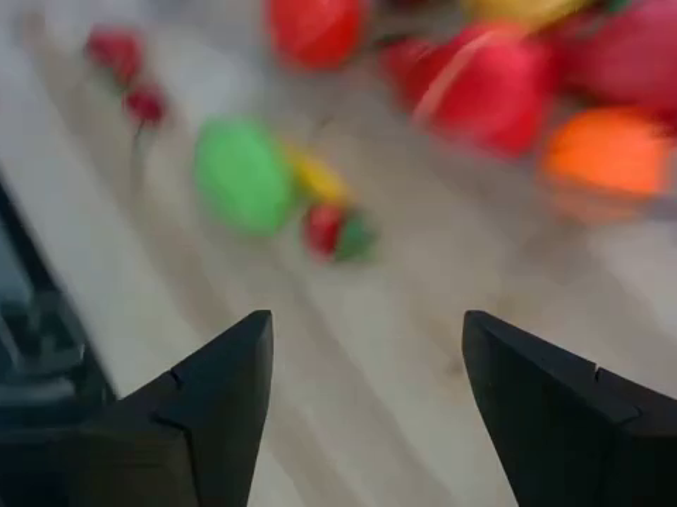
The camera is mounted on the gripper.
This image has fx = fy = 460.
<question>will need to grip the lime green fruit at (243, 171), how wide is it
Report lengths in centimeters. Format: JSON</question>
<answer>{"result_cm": 5.1}</answer>
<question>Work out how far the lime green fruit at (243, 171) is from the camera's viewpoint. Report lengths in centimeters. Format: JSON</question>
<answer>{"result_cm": 23.2}</answer>
